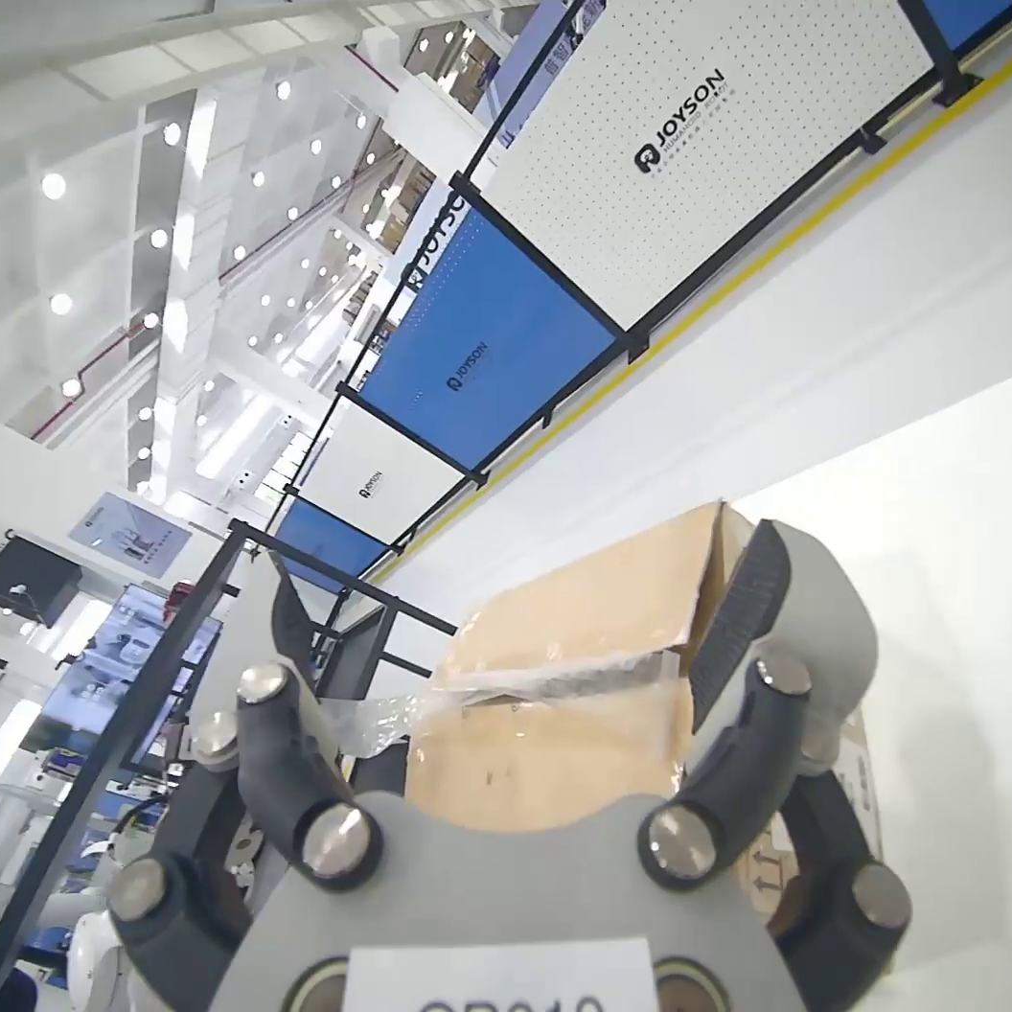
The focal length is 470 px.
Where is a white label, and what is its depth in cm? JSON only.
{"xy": [568, 975], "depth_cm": 4.7}
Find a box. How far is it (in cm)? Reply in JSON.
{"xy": [504, 764], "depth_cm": 31.4}
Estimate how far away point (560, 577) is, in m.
0.407
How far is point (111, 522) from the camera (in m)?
3.702
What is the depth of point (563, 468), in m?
2.497
